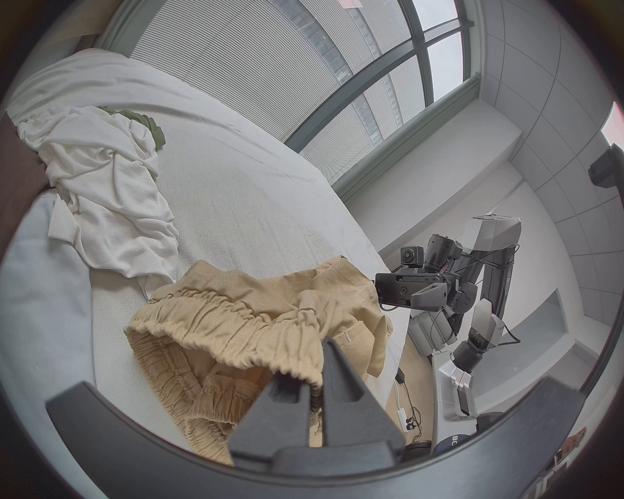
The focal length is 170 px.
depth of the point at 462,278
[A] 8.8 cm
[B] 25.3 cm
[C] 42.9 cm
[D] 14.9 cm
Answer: [B]
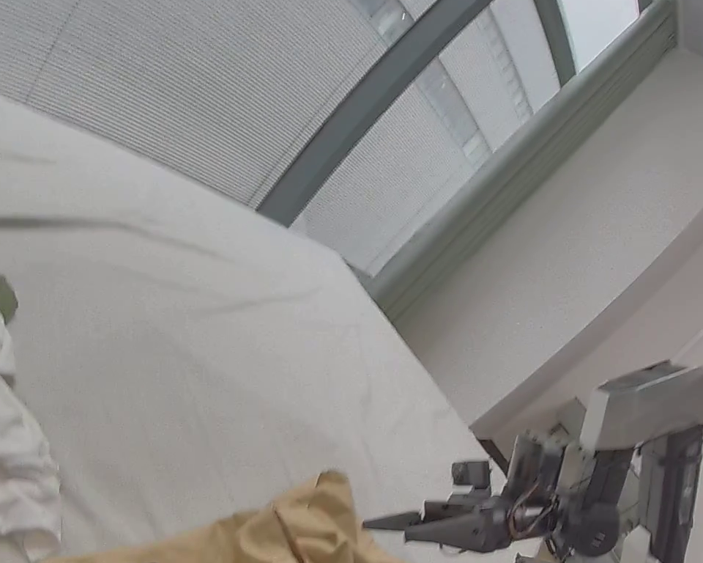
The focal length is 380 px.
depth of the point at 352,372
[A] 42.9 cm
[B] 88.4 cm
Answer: [B]
